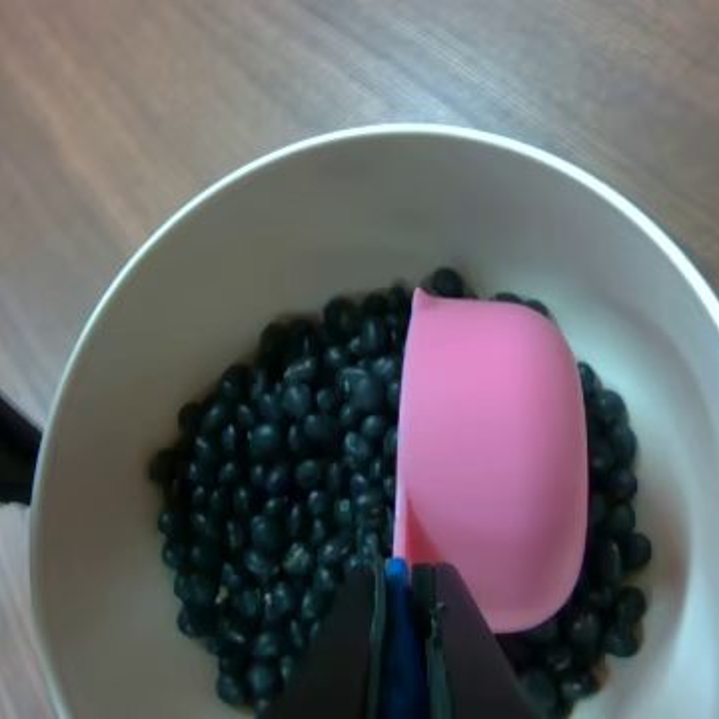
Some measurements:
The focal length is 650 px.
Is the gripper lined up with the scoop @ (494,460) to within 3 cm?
Yes

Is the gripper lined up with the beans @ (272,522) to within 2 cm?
No

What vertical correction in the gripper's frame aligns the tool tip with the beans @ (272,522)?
Move 4.2 cm down.

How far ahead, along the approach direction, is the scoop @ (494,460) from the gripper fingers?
The scoop @ (494,460) is 3.4 cm ahead.

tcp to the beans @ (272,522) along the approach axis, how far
Roughly 6.9 cm.

